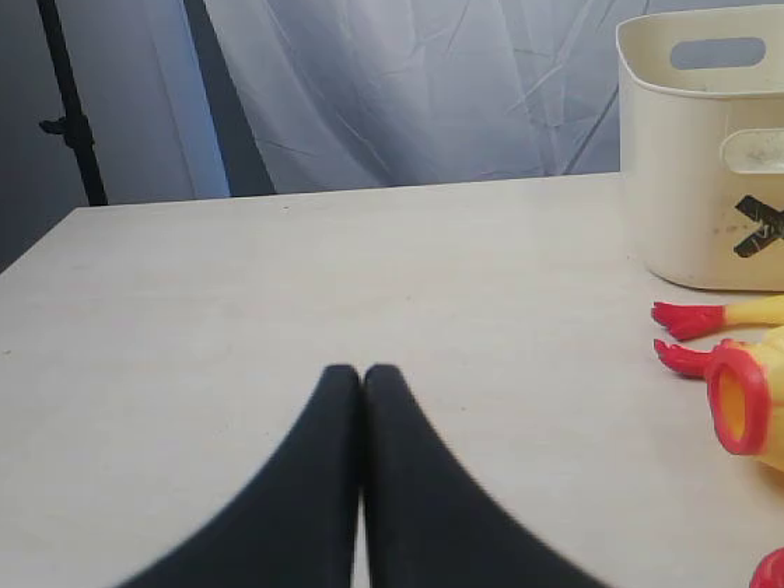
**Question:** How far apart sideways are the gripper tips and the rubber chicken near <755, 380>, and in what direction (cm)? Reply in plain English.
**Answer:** The off-center distance of the rubber chicken near <755, 380> from the gripper centerline is 16.7 cm right.

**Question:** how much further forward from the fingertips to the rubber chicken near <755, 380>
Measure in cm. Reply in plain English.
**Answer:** Looking down the gripper's axis, the fingertips are behind the rubber chicken near <755, 380> by 15.3 cm.

